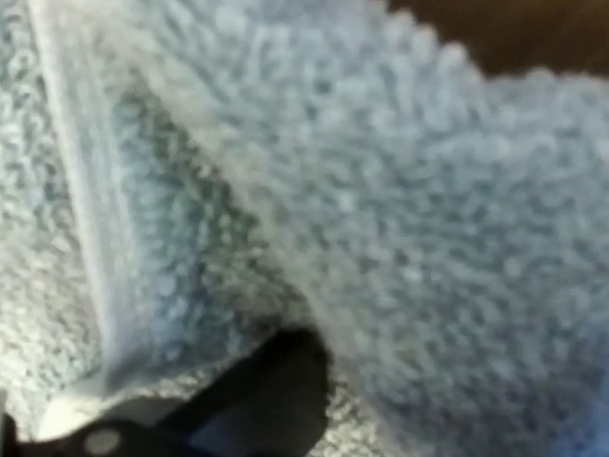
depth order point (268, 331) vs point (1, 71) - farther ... point (268, 331)
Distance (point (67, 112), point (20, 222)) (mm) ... 22
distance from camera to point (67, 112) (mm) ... 115
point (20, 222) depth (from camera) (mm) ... 127
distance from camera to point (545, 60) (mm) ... 109
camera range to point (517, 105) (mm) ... 102
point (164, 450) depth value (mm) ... 100
